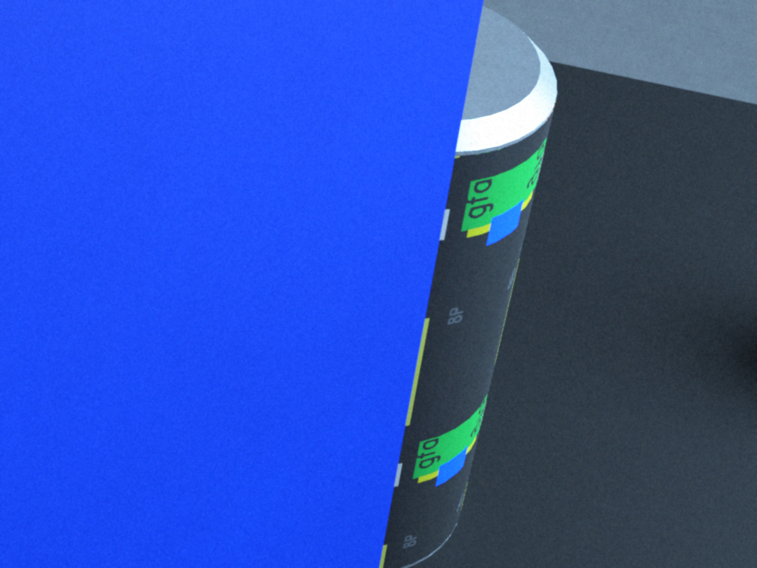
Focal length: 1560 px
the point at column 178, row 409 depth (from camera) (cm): 21.8
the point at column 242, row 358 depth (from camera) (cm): 22.4
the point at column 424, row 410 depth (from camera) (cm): 33.5
